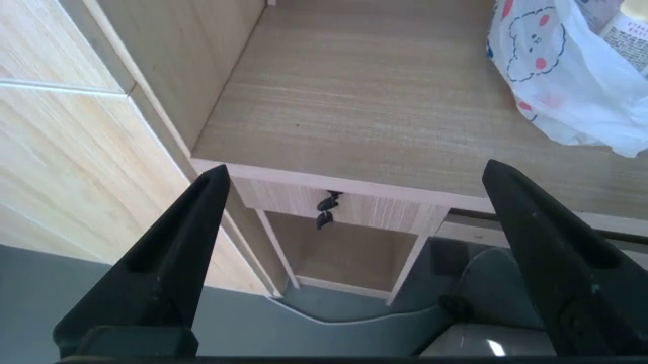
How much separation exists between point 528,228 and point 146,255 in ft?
0.362

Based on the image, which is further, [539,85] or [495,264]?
[495,264]

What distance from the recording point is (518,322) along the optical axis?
875 millimetres

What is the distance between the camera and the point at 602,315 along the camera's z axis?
0.236 ft

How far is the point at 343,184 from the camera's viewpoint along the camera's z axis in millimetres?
356

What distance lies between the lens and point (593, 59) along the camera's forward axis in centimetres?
28.2

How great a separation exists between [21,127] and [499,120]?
1.712 ft

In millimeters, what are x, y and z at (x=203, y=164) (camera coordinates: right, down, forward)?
(-137, -26, 379)

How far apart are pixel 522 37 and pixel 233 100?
329 millimetres

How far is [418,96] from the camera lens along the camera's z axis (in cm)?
40.3

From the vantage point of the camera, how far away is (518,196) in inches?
4.18

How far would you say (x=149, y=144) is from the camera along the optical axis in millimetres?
335

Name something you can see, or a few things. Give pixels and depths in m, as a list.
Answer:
- bag (567,75): 0.298 m

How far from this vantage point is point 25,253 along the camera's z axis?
103.8cm

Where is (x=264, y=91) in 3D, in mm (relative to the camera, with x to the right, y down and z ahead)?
(-74, -121, 418)

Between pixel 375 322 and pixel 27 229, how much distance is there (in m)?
0.844

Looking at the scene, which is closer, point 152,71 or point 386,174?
point 152,71

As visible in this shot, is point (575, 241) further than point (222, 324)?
No
